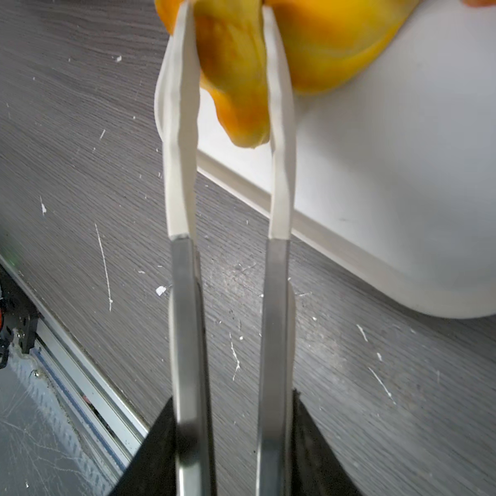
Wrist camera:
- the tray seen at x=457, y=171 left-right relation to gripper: right
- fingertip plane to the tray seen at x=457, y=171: 58 mm
